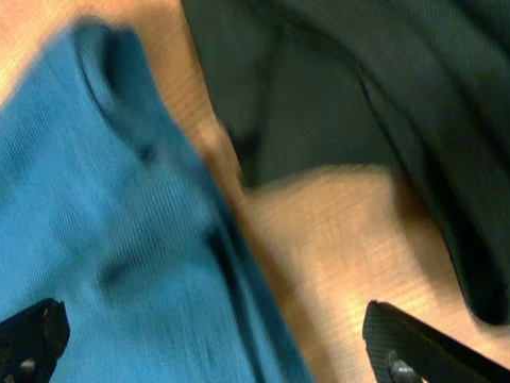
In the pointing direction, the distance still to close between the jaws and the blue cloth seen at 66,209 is 6.2 cm.
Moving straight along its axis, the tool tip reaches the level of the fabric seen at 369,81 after 3.1 cm.
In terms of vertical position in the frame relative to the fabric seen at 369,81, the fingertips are further down.
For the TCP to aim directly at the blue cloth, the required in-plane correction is 6.6 cm left and 0.1 cm up.
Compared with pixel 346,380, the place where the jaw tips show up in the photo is higher.
